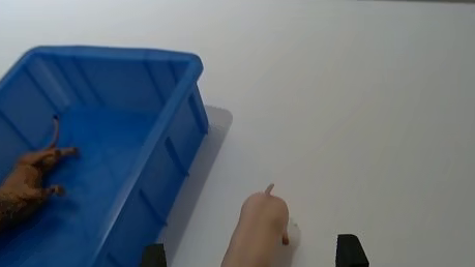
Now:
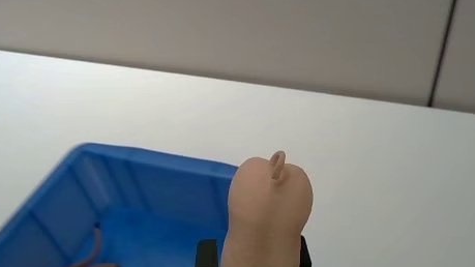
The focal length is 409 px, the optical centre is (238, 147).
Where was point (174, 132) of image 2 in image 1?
[127, 42]
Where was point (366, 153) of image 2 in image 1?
[297, 43]
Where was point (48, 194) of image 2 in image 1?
[5, 88]
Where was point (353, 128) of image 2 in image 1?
[288, 24]
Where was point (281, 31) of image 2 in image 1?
out of view
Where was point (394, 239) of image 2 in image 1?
[313, 109]
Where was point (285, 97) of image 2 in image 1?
[228, 3]
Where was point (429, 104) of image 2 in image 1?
out of view
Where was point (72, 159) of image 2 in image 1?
[26, 60]
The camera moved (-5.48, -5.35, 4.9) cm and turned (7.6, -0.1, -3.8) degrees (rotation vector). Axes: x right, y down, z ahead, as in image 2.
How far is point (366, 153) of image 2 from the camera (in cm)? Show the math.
Match in image 1: (297, 43)
Lens distortion: small
Corrected for the turn = (297, 43) rotated by (-7.6, 0.1, 3.8) degrees = (301, 103)
Shift in x = 301 − 366 = -65 px
Pixels from centre = 301 − 238 = 63 px
Depth = (focal length × move right − pixels from centre × move ahead) ÷ shift = (409 × (-5.48) − 63 × 4.9) ÷ (-65) = (-2241.32 − 308.7) ÷ (-65) = -2550.02 ÷ (-65) = 39.2 cm
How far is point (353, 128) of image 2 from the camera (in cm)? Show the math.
Match in image 1: (288, 24)
Lens distortion: small
Corrected for the turn = (288, 24) rotated by (-7.6, 0.1, 3.8) degrees = (293, 85)
Shift in x = 293 − 353 = -60 px
Pixels from centre = 293 − 238 = 55 px
Depth = (focal length × move right − pixels from centre × move ahead) ÷ shift = (409 × (-5.48) − 55 × 4.9) ÷ (-60) = (-2241.32 − 269.5) ÷ (-60) = -2510.82 ÷ (-60) = 41.8 cm
